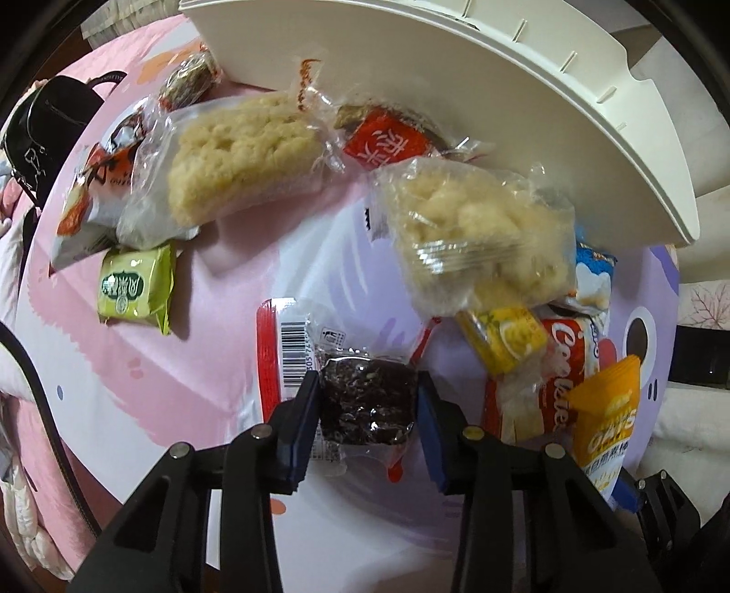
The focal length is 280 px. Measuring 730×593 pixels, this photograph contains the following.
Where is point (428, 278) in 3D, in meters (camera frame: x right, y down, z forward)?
(0.021, -0.010, 0.090)

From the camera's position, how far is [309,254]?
5.24 inches

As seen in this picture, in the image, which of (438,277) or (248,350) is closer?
(438,277)

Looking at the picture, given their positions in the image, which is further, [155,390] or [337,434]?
[155,390]

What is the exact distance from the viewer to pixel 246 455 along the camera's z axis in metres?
0.063

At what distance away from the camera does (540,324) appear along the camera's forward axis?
0.102 metres

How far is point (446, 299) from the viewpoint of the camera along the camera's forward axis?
0.094m

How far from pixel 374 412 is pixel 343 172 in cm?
11.7

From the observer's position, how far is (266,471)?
0.063 metres

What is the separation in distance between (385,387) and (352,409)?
1.5cm

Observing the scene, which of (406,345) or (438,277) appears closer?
(438,277)

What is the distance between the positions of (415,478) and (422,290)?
10.1 cm

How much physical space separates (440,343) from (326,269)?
0.065m

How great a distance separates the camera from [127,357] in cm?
12.5

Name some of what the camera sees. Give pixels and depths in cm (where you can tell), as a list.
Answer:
- white bin (456, 91): 8.4 cm
- red pack (388, 142): 9.7 cm
- cookie pack (561, 374): 10.2 cm
- green pack (137, 288): 11.3 cm
- yellow pack (507, 338): 10.2 cm
- black bag (50, 132)

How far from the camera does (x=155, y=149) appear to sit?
90 mm

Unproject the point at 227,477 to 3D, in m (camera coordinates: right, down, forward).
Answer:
(-0.033, 0.041, 0.054)

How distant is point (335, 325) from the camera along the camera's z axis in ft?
0.428
